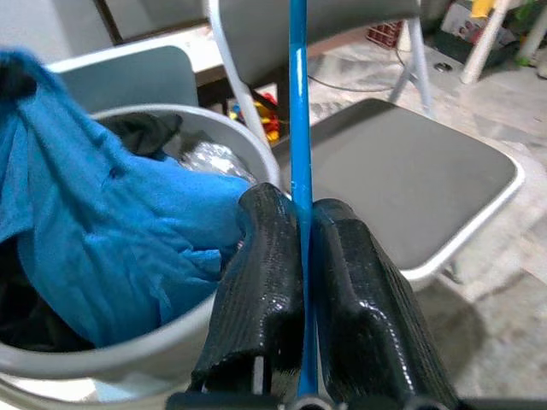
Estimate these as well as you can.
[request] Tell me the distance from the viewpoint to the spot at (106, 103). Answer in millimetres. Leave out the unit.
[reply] 472
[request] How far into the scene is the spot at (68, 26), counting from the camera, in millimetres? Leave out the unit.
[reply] 1008
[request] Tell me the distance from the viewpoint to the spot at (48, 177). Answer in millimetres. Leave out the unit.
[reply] 243
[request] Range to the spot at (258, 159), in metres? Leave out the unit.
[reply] 0.41
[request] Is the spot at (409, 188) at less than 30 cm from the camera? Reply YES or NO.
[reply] NO
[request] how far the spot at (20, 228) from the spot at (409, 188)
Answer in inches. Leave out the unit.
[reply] 22
